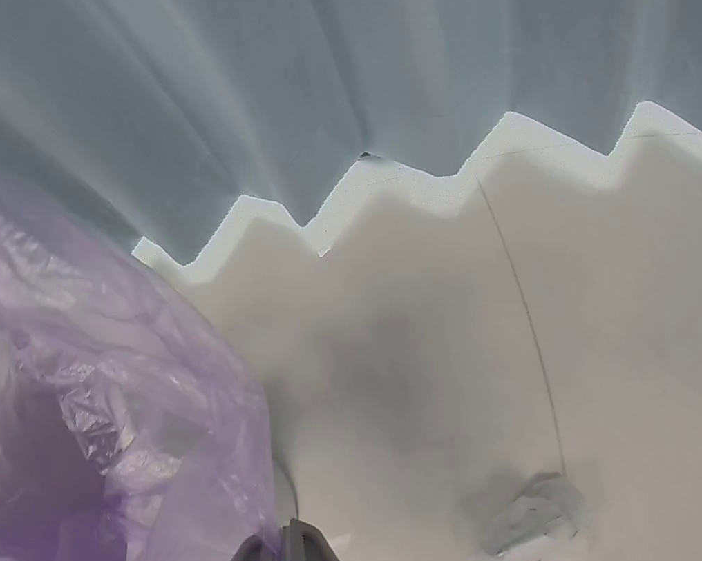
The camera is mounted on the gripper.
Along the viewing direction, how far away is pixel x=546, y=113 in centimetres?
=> 43.8
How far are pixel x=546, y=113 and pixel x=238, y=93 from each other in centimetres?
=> 38.0
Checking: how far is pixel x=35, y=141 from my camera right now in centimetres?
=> 35.6
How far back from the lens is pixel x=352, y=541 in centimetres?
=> 27.7
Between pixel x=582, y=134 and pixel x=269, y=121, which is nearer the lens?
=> pixel x=269, y=121
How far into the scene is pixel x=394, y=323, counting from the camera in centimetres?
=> 39.4
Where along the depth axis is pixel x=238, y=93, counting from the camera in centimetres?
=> 30.8
